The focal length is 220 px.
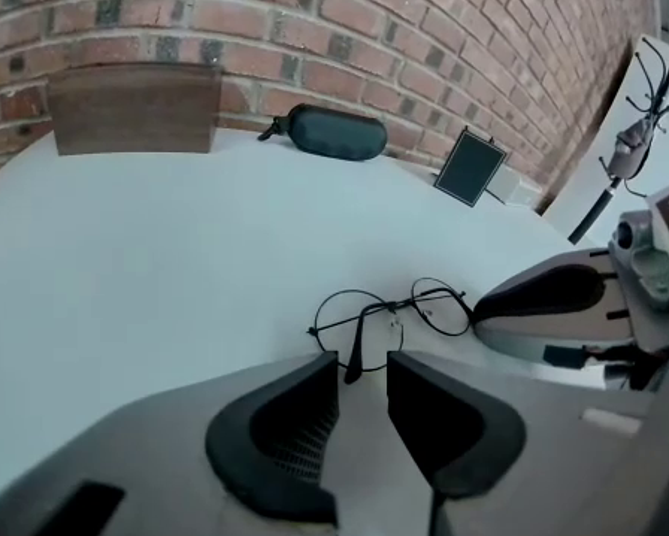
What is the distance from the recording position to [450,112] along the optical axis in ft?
1.346

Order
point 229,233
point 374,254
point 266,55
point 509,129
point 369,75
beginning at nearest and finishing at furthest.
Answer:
point 229,233
point 374,254
point 266,55
point 369,75
point 509,129

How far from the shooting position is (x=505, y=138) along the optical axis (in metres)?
0.515

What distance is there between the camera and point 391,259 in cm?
19.7

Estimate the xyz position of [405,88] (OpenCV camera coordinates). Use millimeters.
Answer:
(132, -350, 346)

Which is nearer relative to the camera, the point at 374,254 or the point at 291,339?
the point at 291,339

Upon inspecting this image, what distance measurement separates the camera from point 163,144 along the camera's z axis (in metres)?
0.205

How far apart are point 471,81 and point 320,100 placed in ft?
1.193

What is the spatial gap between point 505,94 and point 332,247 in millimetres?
668

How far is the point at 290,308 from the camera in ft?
0.452

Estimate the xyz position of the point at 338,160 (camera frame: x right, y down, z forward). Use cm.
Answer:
(0.3, -16.8, 32.9)

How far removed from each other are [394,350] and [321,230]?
4.54 inches

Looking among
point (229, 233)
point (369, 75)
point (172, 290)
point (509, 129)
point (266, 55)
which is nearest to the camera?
point (172, 290)

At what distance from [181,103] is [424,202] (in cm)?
33.5

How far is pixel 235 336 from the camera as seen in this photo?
11.7 centimetres

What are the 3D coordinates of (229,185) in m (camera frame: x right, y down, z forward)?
(-0.105, -0.078, 0.205)

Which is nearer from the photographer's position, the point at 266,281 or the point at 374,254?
the point at 266,281

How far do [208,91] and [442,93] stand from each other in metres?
0.456

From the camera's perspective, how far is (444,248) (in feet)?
0.771

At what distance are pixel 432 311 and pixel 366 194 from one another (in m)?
0.169

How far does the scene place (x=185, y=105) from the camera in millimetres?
184

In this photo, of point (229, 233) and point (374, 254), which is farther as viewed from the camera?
point (374, 254)

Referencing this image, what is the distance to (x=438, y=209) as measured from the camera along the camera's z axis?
1.000 feet
